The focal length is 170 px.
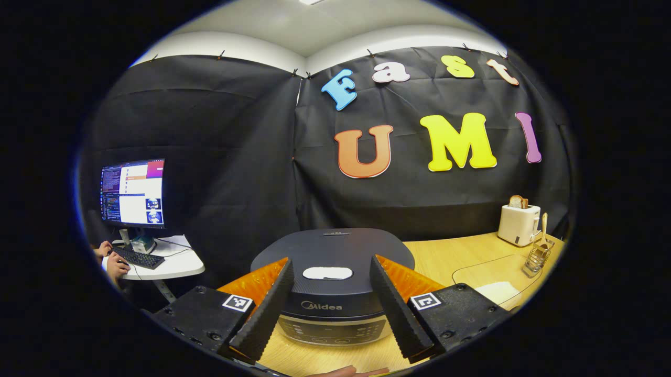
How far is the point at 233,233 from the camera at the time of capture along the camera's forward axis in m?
0.703

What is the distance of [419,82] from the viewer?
0.581 meters

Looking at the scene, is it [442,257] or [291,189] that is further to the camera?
[291,189]

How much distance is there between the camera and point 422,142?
0.620 m

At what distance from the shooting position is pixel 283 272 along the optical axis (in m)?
0.110

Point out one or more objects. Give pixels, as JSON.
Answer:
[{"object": "wooden spoon", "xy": [544, 224]}, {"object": "monitor", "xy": [133, 192]}, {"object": "wire chopstick holder", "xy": [538, 257]}, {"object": "dark rice cooker", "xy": [335, 251]}, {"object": "white lid button", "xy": [327, 273]}]

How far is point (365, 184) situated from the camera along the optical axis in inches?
29.52

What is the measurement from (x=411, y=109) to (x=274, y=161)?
78.0 cm

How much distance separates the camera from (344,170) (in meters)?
0.809

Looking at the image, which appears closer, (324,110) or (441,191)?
(441,191)

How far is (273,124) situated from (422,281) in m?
1.039

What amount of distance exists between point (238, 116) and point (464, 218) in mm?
1237

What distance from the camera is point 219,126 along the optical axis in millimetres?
638

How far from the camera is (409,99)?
0.628 m

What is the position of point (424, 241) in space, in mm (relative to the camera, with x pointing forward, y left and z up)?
(613, -389, -254)

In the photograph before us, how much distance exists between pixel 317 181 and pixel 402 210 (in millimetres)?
458

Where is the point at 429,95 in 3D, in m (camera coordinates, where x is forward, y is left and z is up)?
(0.565, -0.446, 0.509)

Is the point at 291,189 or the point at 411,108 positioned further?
the point at 291,189
